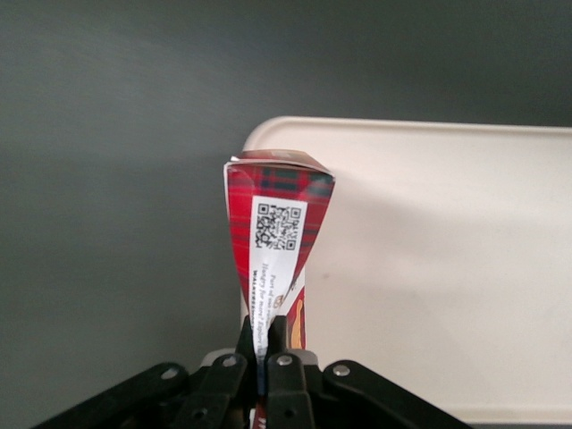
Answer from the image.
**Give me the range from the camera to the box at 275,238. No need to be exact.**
129 mm or so.

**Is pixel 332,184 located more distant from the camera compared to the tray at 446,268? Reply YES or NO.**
NO

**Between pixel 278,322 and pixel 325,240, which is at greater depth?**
Probably pixel 325,240.

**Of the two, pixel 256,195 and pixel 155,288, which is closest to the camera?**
The closer one is pixel 256,195.

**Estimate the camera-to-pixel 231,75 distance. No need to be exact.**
Close to 266 mm.

